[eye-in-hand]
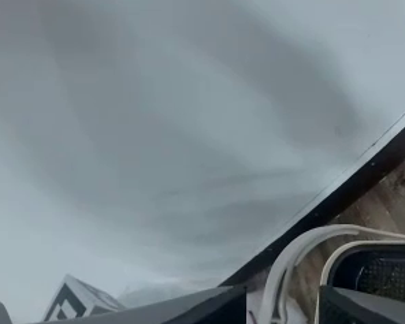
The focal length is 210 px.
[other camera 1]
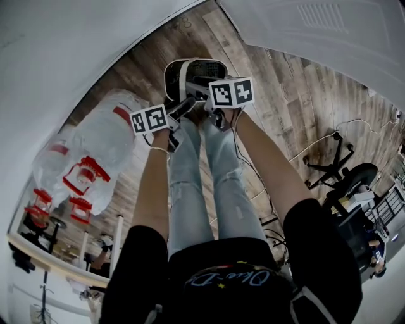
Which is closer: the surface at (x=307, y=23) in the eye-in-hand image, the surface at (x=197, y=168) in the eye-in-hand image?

The surface at (x=307, y=23) in the eye-in-hand image.

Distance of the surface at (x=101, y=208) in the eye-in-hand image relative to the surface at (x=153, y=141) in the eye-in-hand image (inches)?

7.7 inches.

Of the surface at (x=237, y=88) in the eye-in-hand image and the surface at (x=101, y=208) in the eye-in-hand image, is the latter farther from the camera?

Yes.

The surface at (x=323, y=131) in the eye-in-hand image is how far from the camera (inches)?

10.7 inches.

